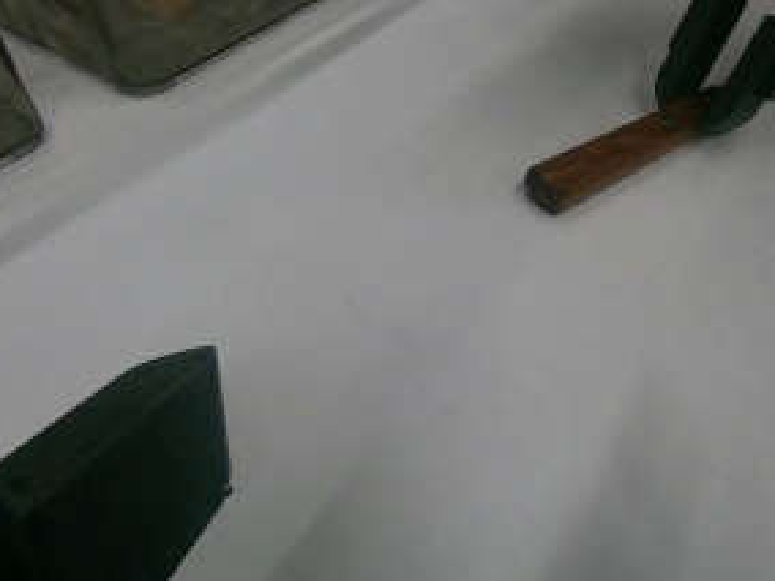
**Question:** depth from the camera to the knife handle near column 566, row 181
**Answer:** 18.5 centimetres.

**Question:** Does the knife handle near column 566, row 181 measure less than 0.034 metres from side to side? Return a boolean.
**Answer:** True

